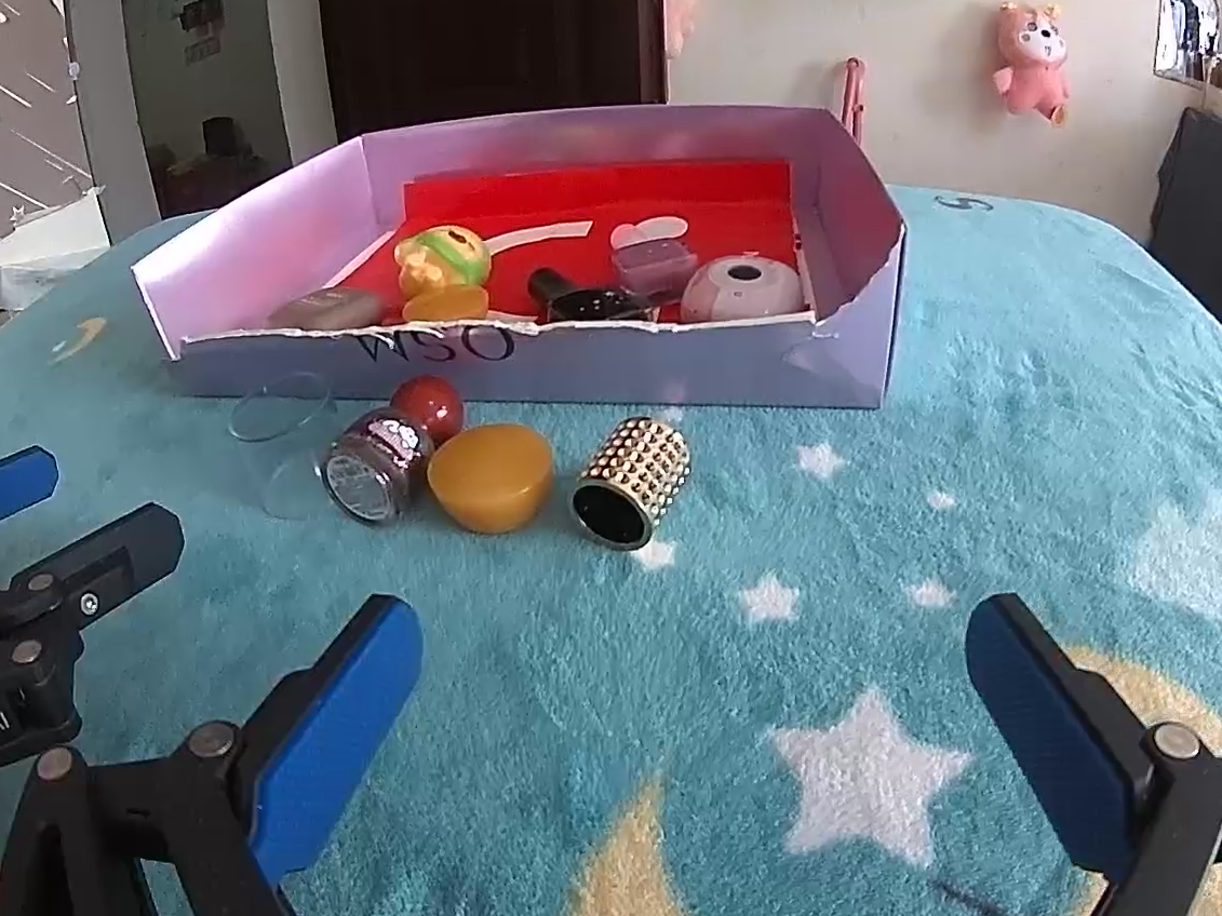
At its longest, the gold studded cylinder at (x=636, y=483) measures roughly 1.5 inches.
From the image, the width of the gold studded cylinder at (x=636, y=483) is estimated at 0.9 inches.
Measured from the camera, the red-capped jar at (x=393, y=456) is 7.0 inches away.
